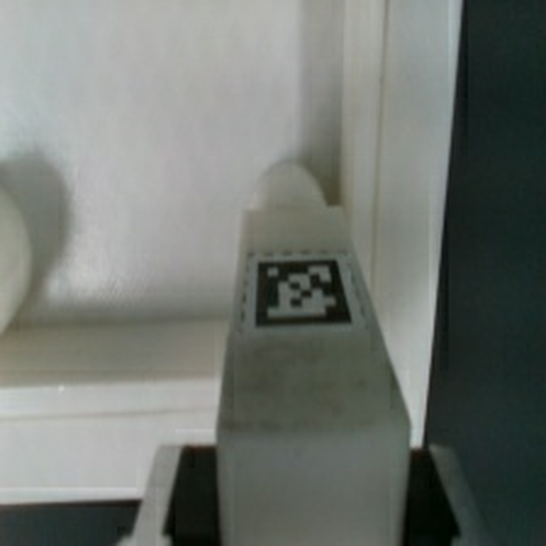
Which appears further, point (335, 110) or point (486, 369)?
point (486, 369)

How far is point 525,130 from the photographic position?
5.71 inches

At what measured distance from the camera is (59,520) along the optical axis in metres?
0.17

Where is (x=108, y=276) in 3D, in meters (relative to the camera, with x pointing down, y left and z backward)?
(0.002, 0.065, -0.150)

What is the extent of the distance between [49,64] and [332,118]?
9.9 centimetres

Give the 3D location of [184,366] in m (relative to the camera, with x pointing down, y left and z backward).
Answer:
(0.020, 0.033, -0.136)

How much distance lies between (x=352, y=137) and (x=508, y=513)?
0.14 metres

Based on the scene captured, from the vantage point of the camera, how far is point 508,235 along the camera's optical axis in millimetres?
154

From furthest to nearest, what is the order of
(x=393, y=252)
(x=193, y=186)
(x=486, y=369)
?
(x=486, y=369), (x=193, y=186), (x=393, y=252)

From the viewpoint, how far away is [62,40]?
131mm

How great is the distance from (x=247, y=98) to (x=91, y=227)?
0.07 meters

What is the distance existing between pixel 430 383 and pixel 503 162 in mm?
58

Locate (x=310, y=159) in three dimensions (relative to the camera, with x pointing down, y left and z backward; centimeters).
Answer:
(-2.3, -1.2, -14.2)

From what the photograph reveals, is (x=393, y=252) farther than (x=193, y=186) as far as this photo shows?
No

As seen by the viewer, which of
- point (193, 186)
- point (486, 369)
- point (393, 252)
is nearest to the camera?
point (393, 252)

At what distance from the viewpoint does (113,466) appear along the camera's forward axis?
0.452ft

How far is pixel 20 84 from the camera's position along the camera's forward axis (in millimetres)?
134

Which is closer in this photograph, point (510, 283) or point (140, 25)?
point (140, 25)

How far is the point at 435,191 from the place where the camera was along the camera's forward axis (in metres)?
0.12

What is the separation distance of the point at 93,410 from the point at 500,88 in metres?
0.16

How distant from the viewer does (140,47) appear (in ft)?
0.43

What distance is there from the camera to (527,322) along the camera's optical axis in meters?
0.16
